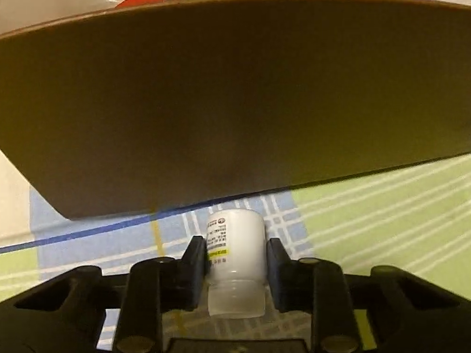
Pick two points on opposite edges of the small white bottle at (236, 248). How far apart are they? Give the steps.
Actual size ~ 4.8 cm
Opposite edges: (236, 208), (236, 318)
Size in the image = 318 - 208 = 110 px
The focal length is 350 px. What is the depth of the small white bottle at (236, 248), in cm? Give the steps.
Depth = focal length * actual size / size in the image = 350 * 4.8 / 110 = 15.3 cm
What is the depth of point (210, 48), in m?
0.09
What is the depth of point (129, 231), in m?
0.17
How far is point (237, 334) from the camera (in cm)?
15.0
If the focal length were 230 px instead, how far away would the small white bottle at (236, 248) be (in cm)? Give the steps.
Depth = focal length * actual size / size in the image = 230 * 4.8 / 110 = 10.0 cm
